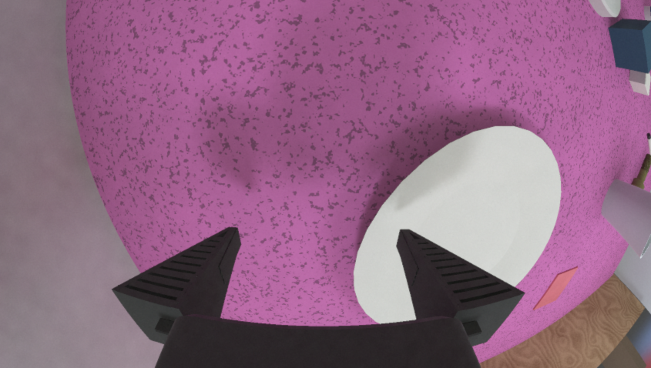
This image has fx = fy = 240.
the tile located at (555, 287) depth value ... 23.7 cm.
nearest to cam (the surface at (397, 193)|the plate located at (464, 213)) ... The surface at (397, 193).
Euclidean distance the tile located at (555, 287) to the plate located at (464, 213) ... 31.4 cm.
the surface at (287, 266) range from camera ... 17.5 cm.
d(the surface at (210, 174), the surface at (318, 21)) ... 11.2 cm.
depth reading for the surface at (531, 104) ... 13.0 cm.
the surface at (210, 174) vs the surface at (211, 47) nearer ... The surface at (211, 47).
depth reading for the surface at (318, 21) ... 11.0 cm.
